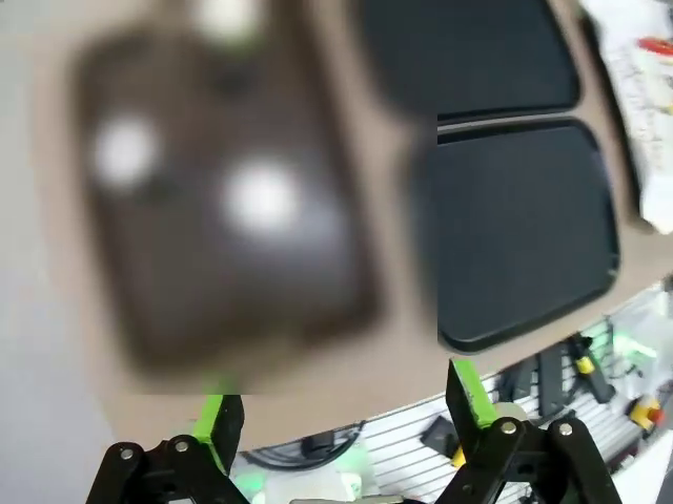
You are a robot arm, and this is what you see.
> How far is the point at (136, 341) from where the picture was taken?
0.372 metres
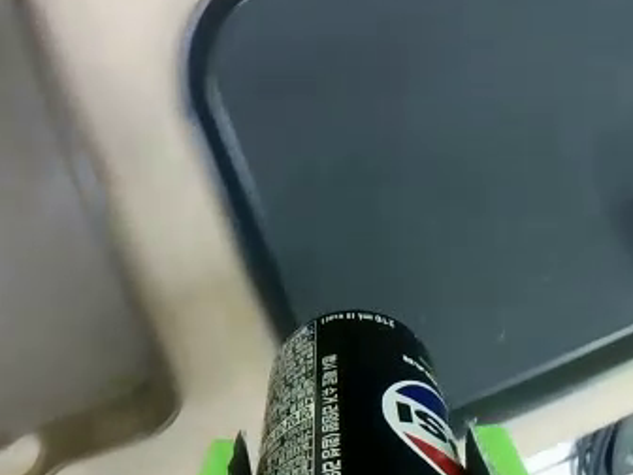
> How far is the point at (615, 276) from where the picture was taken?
0.350 metres
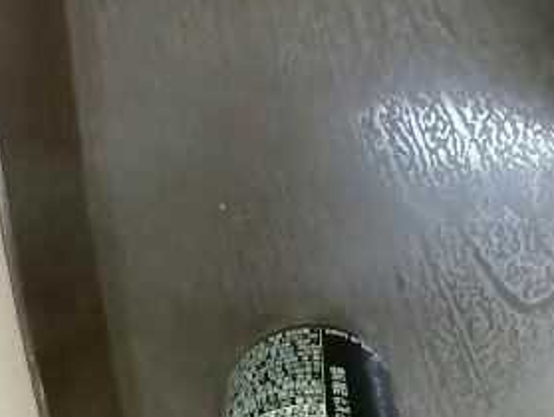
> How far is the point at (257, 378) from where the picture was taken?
0.166 metres
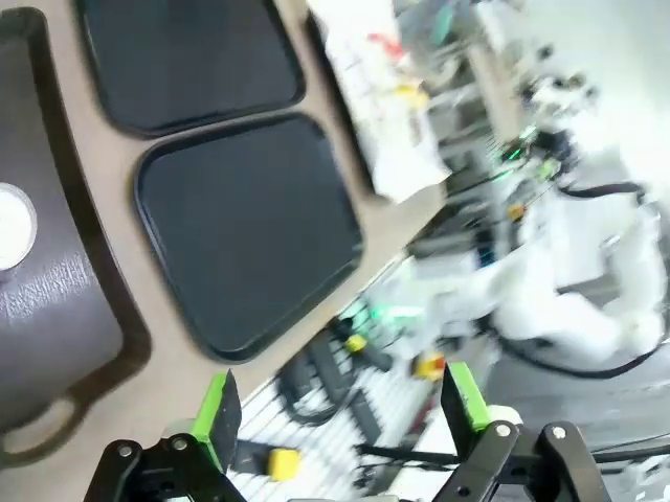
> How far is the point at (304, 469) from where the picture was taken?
0.692 metres
